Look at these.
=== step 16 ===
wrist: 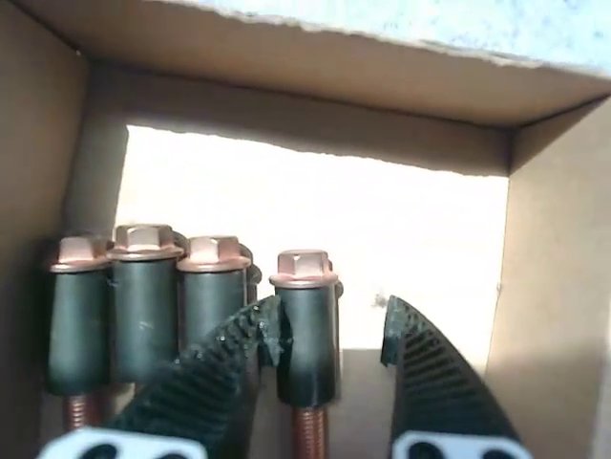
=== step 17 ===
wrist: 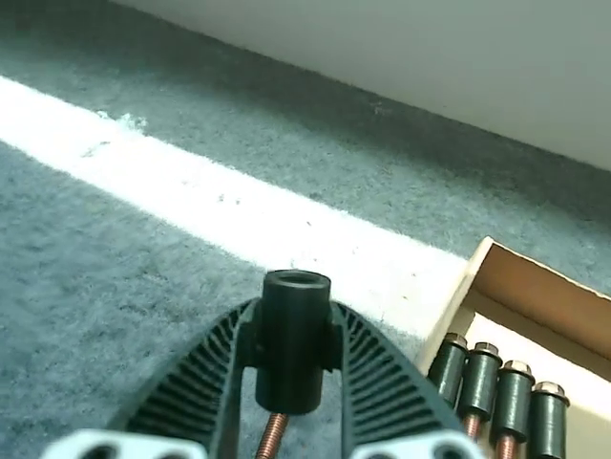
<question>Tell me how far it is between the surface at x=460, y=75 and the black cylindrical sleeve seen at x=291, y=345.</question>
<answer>38.2 cm</answer>
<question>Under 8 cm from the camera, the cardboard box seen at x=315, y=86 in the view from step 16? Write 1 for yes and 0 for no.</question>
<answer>0</answer>
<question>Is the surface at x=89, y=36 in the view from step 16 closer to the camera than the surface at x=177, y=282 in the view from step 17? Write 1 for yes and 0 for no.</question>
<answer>1</answer>
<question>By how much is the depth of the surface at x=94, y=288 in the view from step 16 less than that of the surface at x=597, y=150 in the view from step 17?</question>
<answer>29.6 cm</answer>
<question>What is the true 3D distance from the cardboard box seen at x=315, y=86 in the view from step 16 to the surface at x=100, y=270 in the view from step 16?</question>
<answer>8.2 cm</answer>
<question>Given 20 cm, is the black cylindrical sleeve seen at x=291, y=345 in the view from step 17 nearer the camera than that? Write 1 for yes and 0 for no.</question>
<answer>1</answer>
